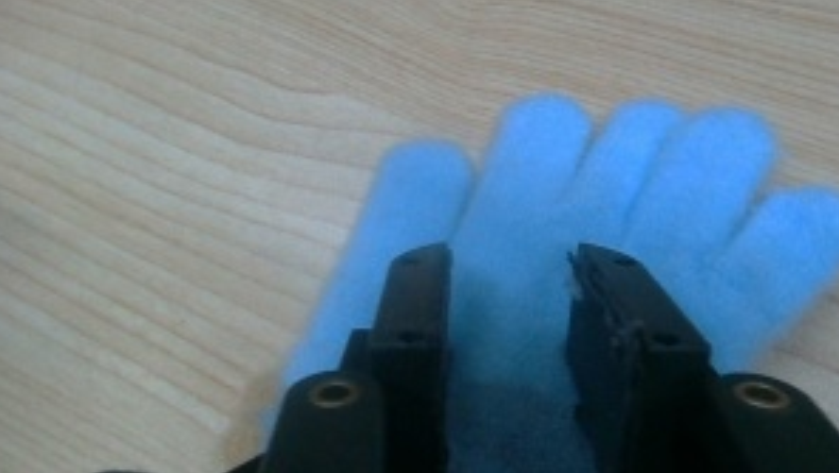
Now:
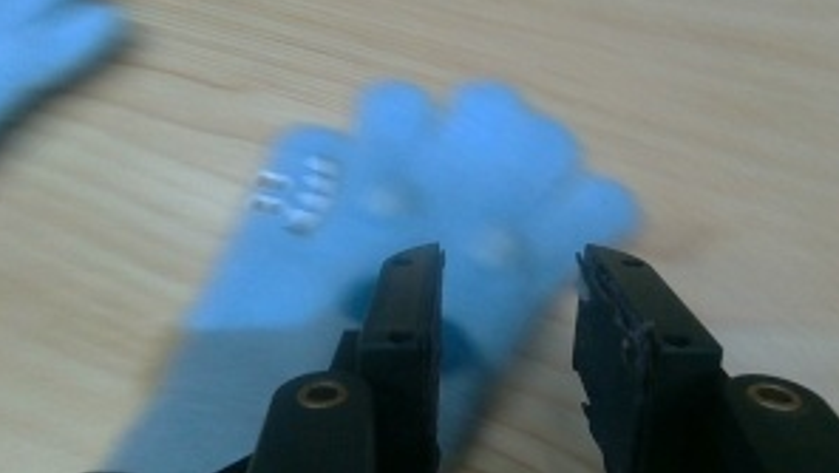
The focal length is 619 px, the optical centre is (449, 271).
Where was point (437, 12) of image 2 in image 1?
out of view
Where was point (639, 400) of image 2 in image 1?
on the gripper
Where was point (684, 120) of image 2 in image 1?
out of view
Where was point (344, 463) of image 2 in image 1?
on the gripper
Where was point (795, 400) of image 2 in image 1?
on the gripper
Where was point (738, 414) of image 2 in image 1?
on the gripper
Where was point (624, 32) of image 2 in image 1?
out of view
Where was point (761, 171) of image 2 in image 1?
out of view
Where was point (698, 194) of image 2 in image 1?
out of view
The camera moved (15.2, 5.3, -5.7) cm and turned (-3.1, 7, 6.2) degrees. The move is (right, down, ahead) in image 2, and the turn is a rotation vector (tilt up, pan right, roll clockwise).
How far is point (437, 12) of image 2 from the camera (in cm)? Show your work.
In image 1: out of view, so can't triangulate
Depth by eye: about 18.7 cm
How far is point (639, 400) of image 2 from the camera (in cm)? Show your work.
In image 1: it moves with the camera, so can't triangulate
Depth by eye: about 7.5 cm
